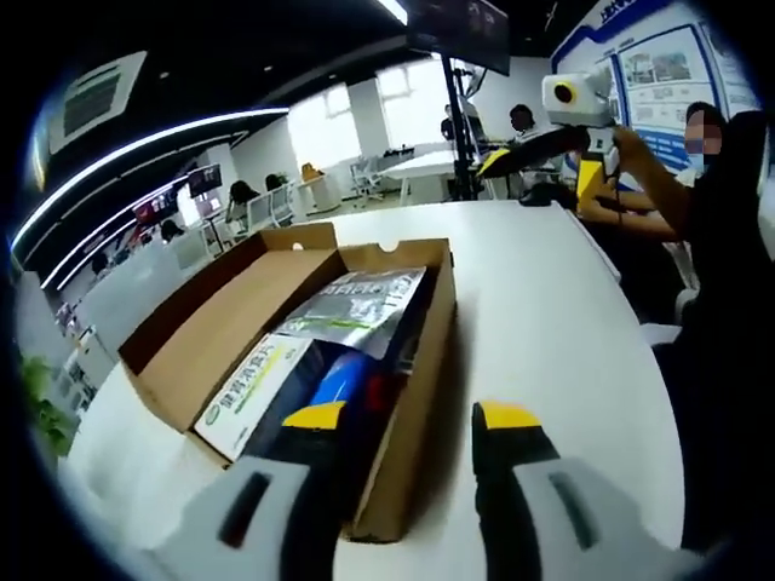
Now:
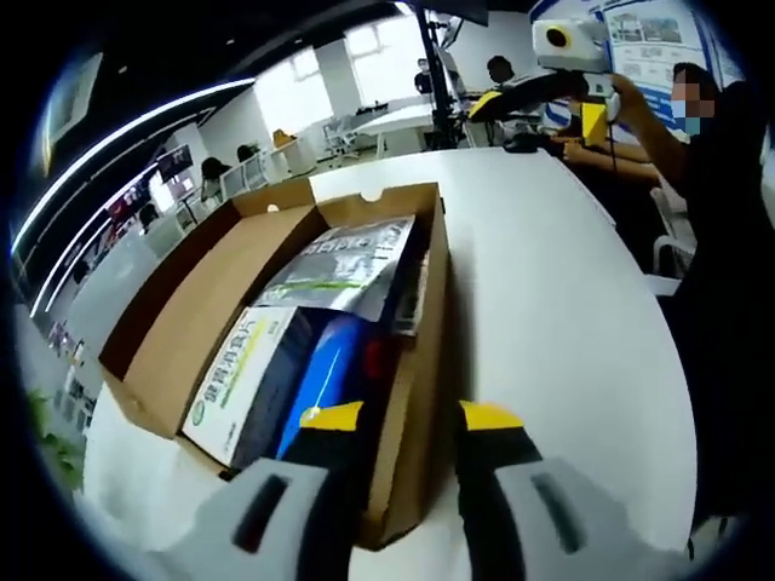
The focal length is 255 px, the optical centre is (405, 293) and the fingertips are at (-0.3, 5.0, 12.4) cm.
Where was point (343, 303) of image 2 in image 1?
[353, 340]
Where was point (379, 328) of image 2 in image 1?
[382, 366]
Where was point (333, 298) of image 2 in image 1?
[345, 335]
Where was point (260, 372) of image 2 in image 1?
[275, 389]
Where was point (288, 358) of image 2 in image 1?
[299, 382]
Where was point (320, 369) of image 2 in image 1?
[327, 394]
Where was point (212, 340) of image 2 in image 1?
[233, 356]
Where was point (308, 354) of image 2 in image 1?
[318, 380]
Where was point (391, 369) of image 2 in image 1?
[390, 404]
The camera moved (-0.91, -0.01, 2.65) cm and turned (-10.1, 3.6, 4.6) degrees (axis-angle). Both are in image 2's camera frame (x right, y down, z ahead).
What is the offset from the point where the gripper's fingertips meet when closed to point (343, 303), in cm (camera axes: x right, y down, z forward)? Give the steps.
In image 1: (353, 340)
Lens distortion: small
Without the rotation = (353, 340) rotated by (10.1, -3.6, -4.6) degrees = (339, 300)
Shift in x = 339 - 343 = -4 px, too small to triangulate
Depth: about 16.3 cm
Right of the camera = (x - centre x) * depth / focal length = (343 - 405) * 16.3 / 255 = -4.0 cm
Down from the camera = (y - centre y) * depth / focal length = (303 - 293) * 16.3 / 255 = 0.6 cm
Offset = (right, down, depth) - fingertips = (-4.0, 0.6, 16.3) - (-0.3, 5.0, 12.4) = (-3.7, -4.4, 3.9) cm
If I closed now, would that point be between the fingertips? no
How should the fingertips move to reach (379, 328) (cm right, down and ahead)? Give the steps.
In image 1: (382, 366)
Lens distortion: small
Without the rotation = (382, 366) rotated by (10.1, -3.6, -4.6) degrees = (371, 322)
Shift in x = 371 - 379 = -8 px, too small to triangulate
Depth: about 20.5 cm
Right of the camera = (x - centre x) * depth / focal length = (379 - 405) * 20.5 / 255 = -2.1 cm
Down from the camera = (y - centre y) * depth / focal length = (328 - 293) * 20.5 / 255 = 2.8 cm
Offset = (right, down, depth) - fingertips = (-2.1, 2.8, 20.5) - (-0.3, 5.0, 12.4) = (-1.8, -2.2, 8.1) cm
If I closed now, would that point be between the fingertips? no
